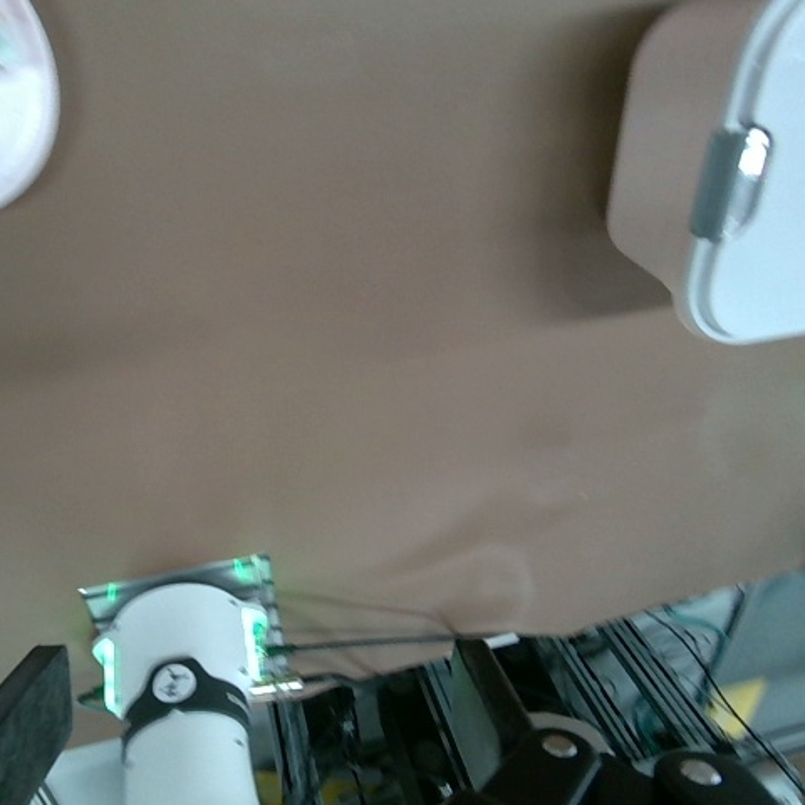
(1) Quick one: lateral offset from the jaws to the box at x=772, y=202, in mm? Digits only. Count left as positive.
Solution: -298
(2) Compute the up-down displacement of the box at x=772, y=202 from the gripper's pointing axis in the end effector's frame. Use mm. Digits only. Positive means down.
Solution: -170
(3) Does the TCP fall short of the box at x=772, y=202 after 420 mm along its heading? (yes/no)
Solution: No.
